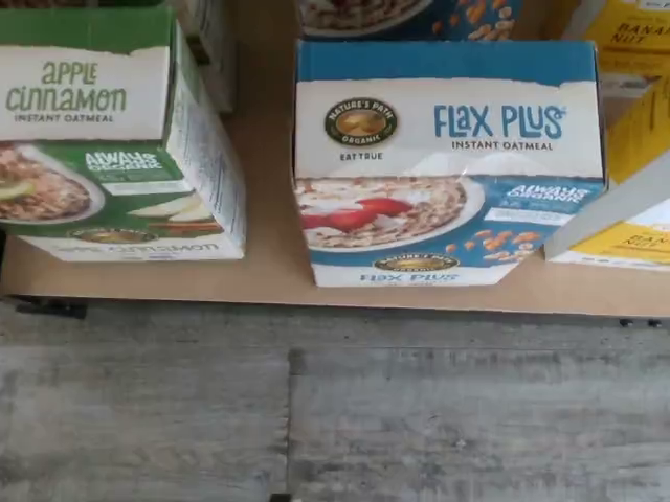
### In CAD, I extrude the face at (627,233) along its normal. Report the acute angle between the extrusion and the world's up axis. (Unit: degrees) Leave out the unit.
88

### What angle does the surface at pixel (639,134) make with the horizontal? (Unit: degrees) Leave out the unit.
89

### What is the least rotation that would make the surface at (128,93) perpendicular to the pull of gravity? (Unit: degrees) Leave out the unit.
3

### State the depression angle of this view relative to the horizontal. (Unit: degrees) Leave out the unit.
77

